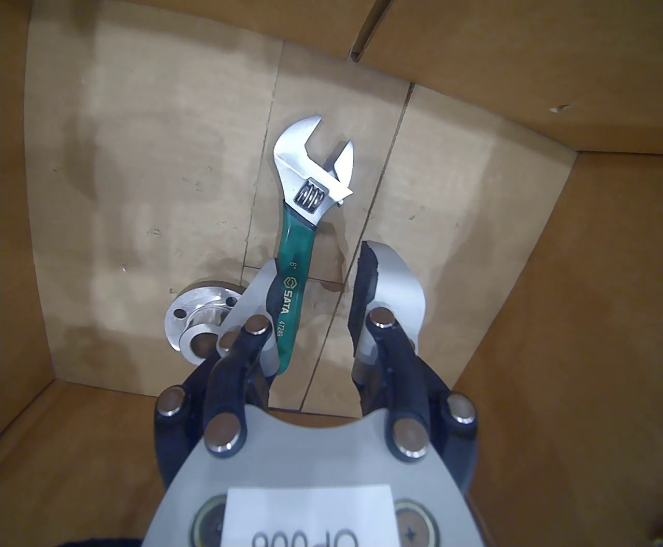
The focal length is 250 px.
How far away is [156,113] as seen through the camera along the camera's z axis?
11.0 cm

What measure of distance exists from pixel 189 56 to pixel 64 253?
12.1cm

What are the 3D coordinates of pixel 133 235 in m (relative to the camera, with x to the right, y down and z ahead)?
(-0.099, -0.016, 0.129)

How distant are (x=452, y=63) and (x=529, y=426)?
18.5 cm

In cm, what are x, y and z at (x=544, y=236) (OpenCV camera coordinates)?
(14.0, -1.8, 14.7)

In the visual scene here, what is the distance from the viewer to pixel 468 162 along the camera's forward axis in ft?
0.427

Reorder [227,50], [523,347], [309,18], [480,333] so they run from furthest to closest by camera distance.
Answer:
[480,333] → [523,347] → [227,50] → [309,18]

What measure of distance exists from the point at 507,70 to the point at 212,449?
14.5 centimetres

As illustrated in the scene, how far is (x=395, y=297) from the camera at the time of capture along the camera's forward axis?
0.312 ft

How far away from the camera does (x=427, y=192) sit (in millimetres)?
135

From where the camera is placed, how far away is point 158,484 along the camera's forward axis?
12.4 centimetres

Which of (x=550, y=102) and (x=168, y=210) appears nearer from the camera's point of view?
(x=550, y=102)

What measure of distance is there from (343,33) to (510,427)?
0.219 m

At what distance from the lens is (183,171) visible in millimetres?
120

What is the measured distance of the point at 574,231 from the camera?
129 mm

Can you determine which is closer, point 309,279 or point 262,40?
point 262,40

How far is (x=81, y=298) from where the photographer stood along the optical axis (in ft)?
0.455

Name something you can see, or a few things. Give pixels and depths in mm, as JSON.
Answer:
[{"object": "metal flange", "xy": [192, 315], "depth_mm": 139}, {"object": "box floor", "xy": [154, 182], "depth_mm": 121}, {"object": "green-handled adjustable wrench", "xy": [297, 250], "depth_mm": 129}]
